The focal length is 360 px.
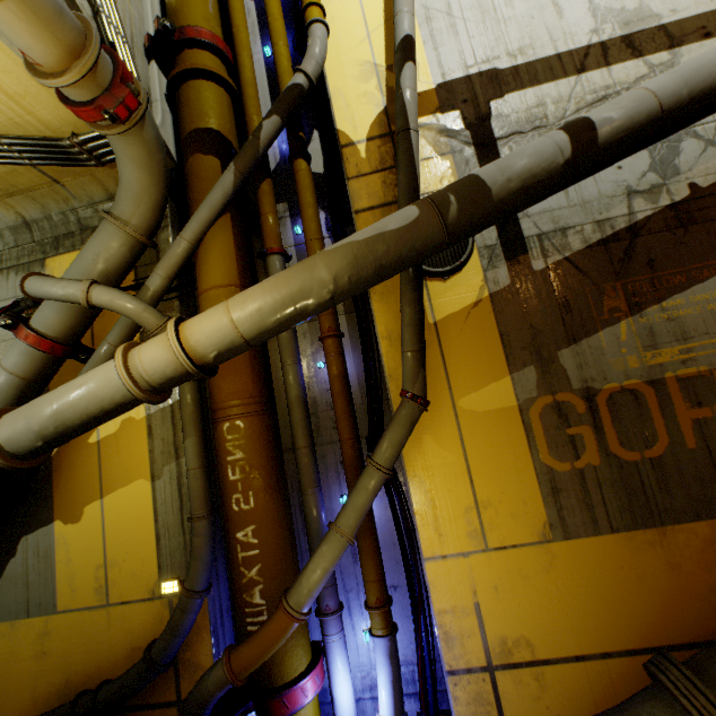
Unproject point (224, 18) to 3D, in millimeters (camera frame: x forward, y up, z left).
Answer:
(5779, 5440, 2145)

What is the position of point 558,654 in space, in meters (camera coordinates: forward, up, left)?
(3.49, -2.86, -1.93)

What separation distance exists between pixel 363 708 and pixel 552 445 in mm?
3607

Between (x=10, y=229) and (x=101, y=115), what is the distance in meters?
3.20

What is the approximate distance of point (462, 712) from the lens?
353 cm

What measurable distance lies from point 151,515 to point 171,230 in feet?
11.8

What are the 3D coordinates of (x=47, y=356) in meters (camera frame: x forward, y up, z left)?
(4.06, 0.02, 3.49)

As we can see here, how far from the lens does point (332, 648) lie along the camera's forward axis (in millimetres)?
3796

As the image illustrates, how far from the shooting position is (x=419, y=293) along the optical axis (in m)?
3.79

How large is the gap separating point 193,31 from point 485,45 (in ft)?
12.6

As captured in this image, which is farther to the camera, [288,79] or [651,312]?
[288,79]

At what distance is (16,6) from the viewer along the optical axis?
2431mm

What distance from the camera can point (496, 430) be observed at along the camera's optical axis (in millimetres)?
3874

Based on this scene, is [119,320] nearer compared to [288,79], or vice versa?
[119,320]

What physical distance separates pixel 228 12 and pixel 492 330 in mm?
6033

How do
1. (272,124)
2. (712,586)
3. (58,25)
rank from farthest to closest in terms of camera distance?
(272,124) > (712,586) > (58,25)

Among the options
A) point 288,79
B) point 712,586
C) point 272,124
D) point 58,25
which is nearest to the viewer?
point 58,25

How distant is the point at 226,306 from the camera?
10.5 feet

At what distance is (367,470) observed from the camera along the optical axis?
11.9 feet

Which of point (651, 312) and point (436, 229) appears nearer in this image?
point (436, 229)

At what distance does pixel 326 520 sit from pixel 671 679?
10.5 ft

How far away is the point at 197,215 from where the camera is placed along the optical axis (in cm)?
430

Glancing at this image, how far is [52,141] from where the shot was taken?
3949mm
